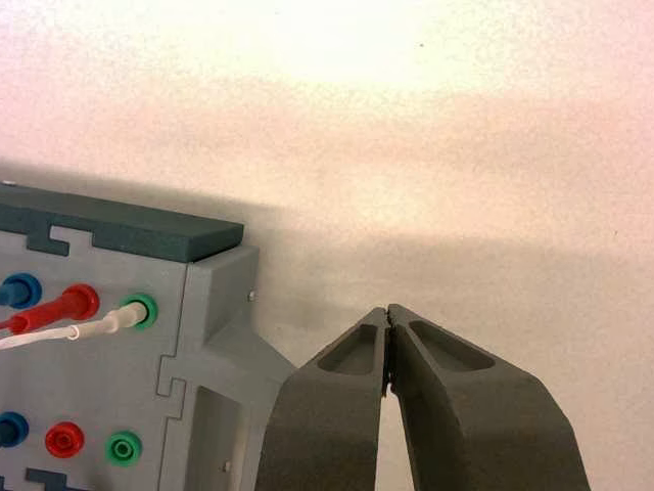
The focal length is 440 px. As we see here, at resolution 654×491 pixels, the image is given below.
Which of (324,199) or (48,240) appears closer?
(48,240)

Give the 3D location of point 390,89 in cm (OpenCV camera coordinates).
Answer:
(3.6, -8.8, 24.3)

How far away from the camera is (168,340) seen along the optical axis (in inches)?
6.84

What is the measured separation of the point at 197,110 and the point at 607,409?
0.30m

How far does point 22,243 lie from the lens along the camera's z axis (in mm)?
176

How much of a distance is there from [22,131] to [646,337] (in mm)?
379

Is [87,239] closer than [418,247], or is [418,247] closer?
[87,239]

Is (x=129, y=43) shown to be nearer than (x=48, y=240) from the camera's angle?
No

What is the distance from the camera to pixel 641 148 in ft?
0.77

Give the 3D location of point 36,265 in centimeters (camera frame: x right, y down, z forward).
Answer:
(-11.3, 0.8, 17.6)

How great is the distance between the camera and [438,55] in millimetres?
239

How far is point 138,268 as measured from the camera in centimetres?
17.2

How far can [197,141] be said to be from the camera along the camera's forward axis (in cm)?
25.1

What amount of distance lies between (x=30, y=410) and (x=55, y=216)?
0.08 meters

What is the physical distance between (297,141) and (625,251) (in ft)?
0.65

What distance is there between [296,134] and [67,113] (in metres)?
0.13

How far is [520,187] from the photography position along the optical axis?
241 millimetres

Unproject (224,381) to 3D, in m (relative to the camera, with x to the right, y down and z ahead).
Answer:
(-0.040, 0.054, 0.174)

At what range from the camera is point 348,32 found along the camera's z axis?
24.2cm

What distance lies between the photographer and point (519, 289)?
245 mm

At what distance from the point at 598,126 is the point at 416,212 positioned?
0.11 m
